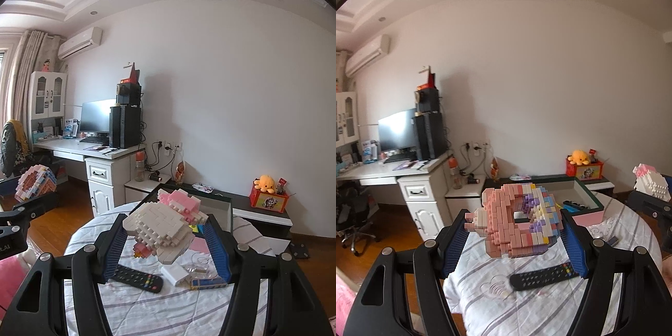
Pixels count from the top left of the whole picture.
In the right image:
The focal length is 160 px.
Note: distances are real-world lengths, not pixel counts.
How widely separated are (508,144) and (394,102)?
1.353 metres

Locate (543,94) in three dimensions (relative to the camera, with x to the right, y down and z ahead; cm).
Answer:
(35.1, -66.7, 130.0)

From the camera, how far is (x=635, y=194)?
11.3 cm

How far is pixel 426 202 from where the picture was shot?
105.7cm

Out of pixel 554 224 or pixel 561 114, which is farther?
pixel 561 114

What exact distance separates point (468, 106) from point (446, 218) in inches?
39.04

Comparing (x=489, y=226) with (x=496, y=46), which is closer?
(x=489, y=226)

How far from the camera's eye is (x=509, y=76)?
4.140ft

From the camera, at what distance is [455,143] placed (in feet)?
4.774

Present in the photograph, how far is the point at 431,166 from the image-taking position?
1038 mm

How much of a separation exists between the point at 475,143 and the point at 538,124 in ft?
1.968

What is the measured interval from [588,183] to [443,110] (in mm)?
1488

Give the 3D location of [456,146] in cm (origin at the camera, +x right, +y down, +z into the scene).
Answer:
(-44.7, -21.0, 146.2)

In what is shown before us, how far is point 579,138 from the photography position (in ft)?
4.616

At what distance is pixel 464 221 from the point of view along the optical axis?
98mm

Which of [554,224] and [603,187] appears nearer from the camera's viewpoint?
[554,224]

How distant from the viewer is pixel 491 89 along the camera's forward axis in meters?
1.302
